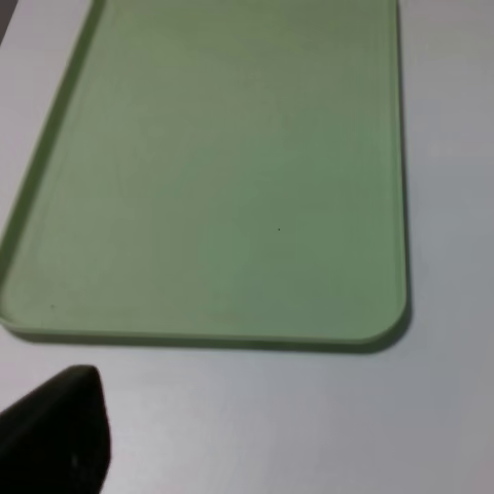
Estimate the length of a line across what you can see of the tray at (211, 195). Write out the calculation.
Physical span ≈ 27.2 cm
Edge pixels: (27, 174), (401, 174)
Apparent span = 401 − 27 = 374 px
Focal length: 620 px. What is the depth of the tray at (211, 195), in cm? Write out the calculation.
Distance = focal length × physical span / apparent span = 620 × 27.2 / 374 = 45.1 cm
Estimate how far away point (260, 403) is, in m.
0.368
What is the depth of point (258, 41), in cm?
55.1
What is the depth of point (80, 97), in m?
0.506
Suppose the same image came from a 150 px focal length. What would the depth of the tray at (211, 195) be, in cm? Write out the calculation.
Distance = focal length × physical span / apparent span = 150 × 27.2 / 374 = 10.9 cm
